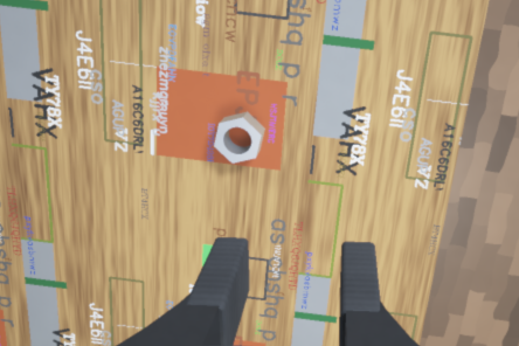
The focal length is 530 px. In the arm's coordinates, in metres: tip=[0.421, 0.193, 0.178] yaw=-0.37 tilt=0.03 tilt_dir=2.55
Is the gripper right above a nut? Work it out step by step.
Nut: pixel (233, 149)
Where the gripper would land: (334, 91)
Error right in the picture: about -0.061 m
Error up in the picture: about -0.036 m
Picture right, in the arm's axes = (cos(yaw), sin(yaw)) = (cos(-0.37), sin(-0.37)) = (0.932, -0.362)
Picture up, in the arm's axes = (-sin(yaw), cos(yaw)) = (0.362, 0.932)
Move = error right * picture right + error up * picture up = -0.061 * (0.932, -0.362) + (-0.036) * (0.362, 0.932) = (-0.070, -0.011) m
Target = tip + move = (0.421, 0.193) + (-0.070, -0.011) = (0.351, 0.182) m
Length of the move = sqrt((-0.070)^2 + (-0.011)^2) = 0.071 m
Lined up (within 0.02 m)? 0.071 >= 0.02, so no
